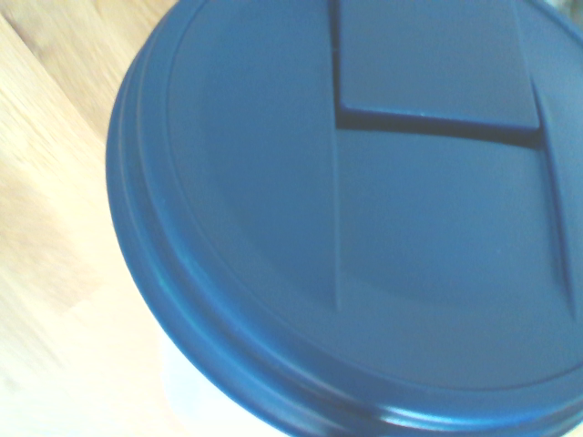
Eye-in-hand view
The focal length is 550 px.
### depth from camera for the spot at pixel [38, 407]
About 0.404 metres.

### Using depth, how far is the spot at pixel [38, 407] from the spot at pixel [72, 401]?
About 0.023 metres.

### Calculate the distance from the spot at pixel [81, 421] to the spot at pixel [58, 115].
About 0.225 metres.

